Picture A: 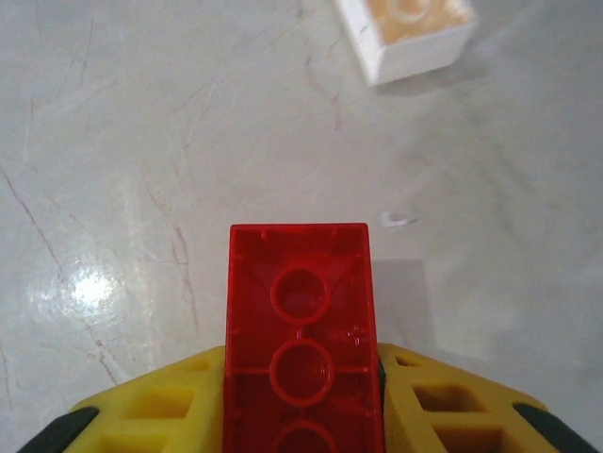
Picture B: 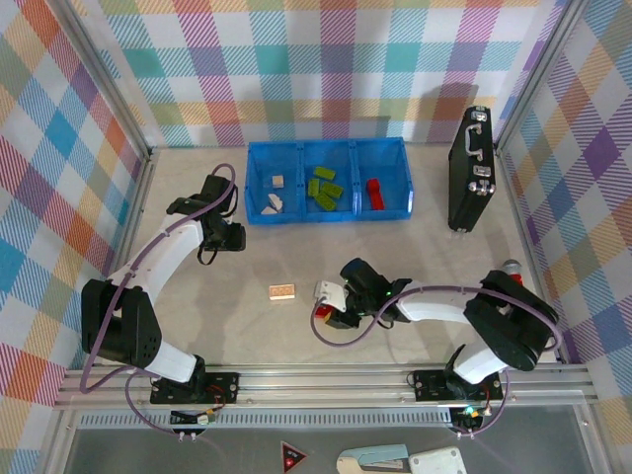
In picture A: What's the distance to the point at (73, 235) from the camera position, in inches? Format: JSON {"answer_in": 4.9}
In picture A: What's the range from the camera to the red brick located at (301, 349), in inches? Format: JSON {"answer_in": 3.1}
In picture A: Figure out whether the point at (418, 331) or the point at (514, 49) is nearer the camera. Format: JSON {"answer": "point at (418, 331)"}
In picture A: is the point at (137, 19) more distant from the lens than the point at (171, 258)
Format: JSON {"answer": true}
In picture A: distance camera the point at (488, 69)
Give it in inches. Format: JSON {"answer_in": 5.4}
